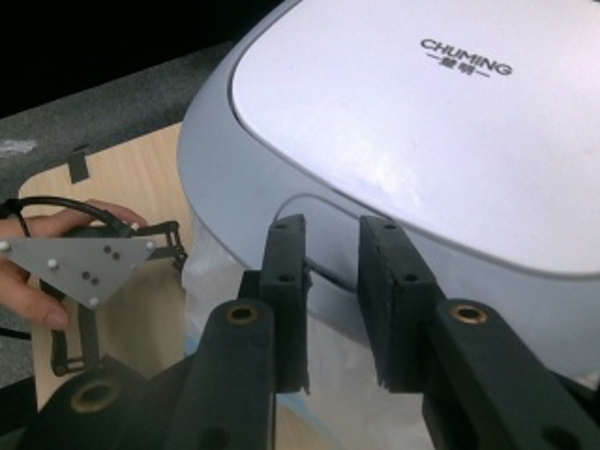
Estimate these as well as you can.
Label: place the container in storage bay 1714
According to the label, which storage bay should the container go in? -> Bay 1714
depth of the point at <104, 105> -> 153 cm
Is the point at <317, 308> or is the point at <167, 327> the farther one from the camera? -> The point at <167, 327>
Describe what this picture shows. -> Black gripper jaws reach toward the rim of a white and grey lidded container, while a hand holds a device with a grey marker plate on the left.
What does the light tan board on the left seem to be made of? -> It seems to be made of wood.
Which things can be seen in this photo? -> Bin-like container, plastic liner, gripper jaws, hand, handheld device, cable, tan board
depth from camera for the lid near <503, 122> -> 14 cm
